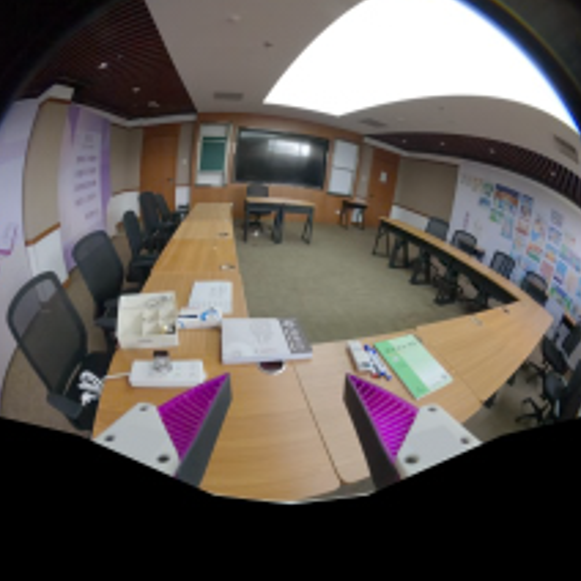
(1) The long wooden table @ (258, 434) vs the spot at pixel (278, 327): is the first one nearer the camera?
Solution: Yes
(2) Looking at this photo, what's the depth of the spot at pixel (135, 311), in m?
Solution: 0.70 meters
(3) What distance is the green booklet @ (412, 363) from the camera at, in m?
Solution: 0.75 meters
